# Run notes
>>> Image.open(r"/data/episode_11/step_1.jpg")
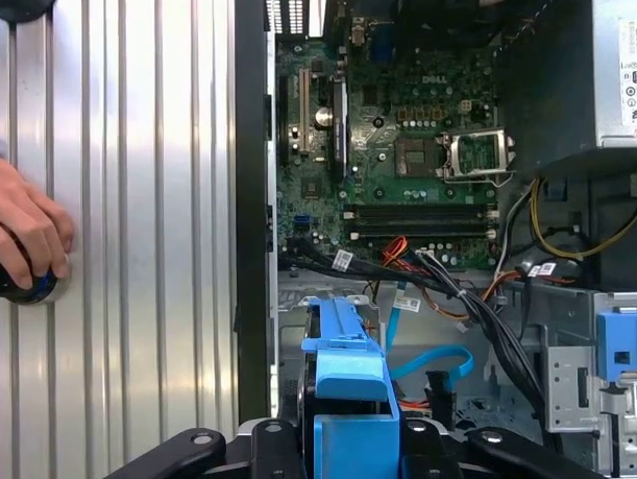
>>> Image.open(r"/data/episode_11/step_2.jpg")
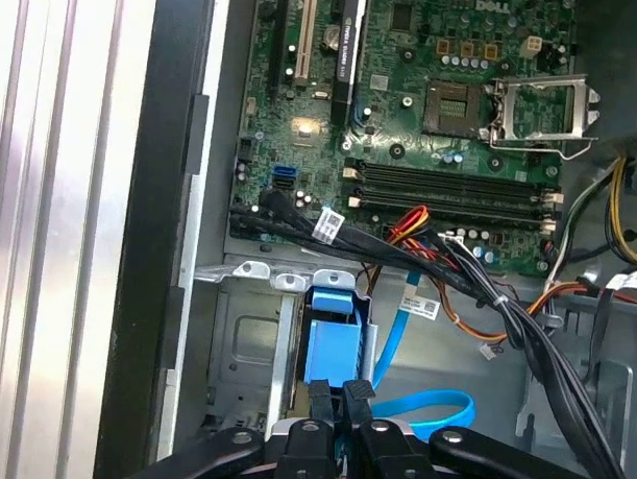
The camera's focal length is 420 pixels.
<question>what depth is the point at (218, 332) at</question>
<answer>322 millimetres</answer>
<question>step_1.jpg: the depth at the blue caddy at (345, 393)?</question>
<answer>111 millimetres</answer>
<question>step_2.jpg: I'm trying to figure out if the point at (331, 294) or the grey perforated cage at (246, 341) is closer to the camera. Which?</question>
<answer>The point at (331, 294)</answer>
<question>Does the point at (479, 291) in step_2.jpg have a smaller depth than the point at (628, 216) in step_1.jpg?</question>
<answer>Yes</answer>
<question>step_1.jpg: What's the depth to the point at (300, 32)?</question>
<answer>426 millimetres</answer>
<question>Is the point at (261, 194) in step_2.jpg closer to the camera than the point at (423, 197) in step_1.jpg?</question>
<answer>Yes</answer>
